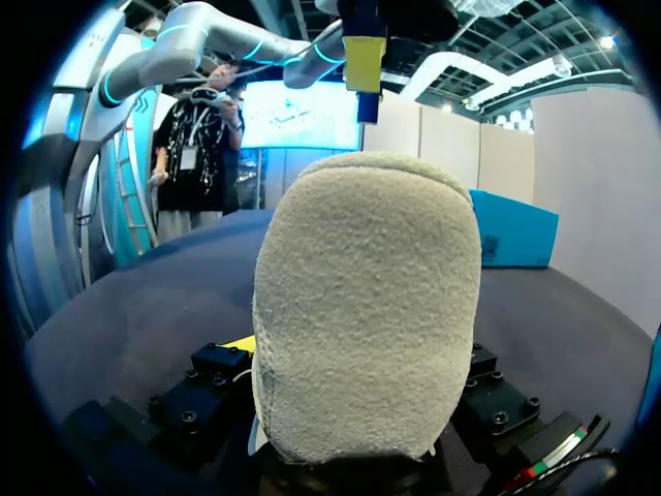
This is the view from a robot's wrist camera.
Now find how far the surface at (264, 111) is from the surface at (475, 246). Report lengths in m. 1.98 metres
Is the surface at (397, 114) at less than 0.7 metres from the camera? no
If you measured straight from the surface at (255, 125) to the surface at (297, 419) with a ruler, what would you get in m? 1.98 metres
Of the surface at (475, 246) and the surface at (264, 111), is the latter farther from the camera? yes
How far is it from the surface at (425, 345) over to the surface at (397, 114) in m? 2.22 metres
